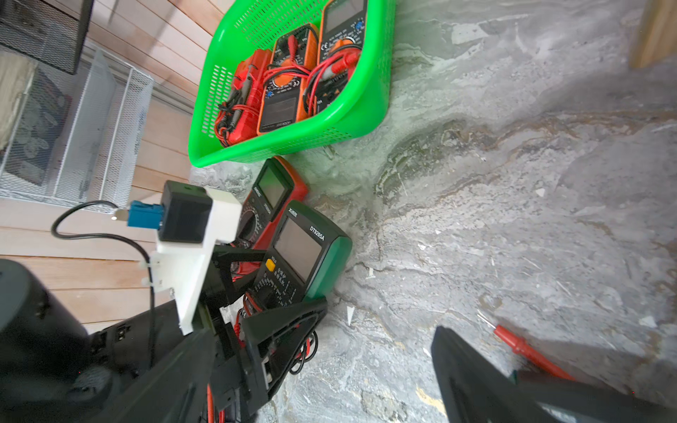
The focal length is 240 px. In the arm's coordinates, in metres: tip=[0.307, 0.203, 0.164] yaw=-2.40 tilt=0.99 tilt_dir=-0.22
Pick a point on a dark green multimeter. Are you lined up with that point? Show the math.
Dark green multimeter: pixel (309, 251)
Where the gripper would land if it went straight down: (442, 312)
Error right in the image ≈ -0.084 m
Error up in the image ≈ 0.047 m
Image right, in the arm's axes = (cos(yaw), sin(yaw)) = (cos(-2.40), sin(-2.40)) = (-0.737, -0.675)
Image up, in the arm's axes = (-sin(yaw), cos(yaw)) = (0.675, -0.737)
Move = error right · image right + error up · image up = -0.084 · (-0.737, -0.675) + 0.047 · (0.675, -0.737) = (0.094, 0.022) m
Goal = tip + move = (0.307, 0.203) + (0.094, 0.022) = (0.401, 0.225) m
Distance to move = √(0.094² + 0.022²) = 0.097 m
Lined up (within 0.02 m)? 0.097 ≥ 0.02, so no
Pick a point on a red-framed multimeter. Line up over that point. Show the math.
Red-framed multimeter: pixel (278, 187)
Where the gripper would land if it went straight down: (442, 312)
Error right in the image ≈ -0.190 m
Error up in the image ≈ 0.145 m
Image right, in the arm's axes = (cos(yaw), sin(yaw)) = (cos(-2.40), sin(-2.40)) = (-0.737, -0.675)
Image up, in the arm's axes = (-sin(yaw), cos(yaw)) = (0.675, -0.737)
Move = error right · image right + error up · image up = -0.190 · (-0.737, -0.675) + 0.145 · (0.675, -0.737) = (0.238, 0.021) m
Goal = tip + move = (0.307, 0.203) + (0.238, 0.021) = (0.545, 0.224) m
Distance to move = √(0.238² + 0.021²) = 0.239 m
Lined up to begin with (within 0.02 m)? 0.239 ≥ 0.02, so no
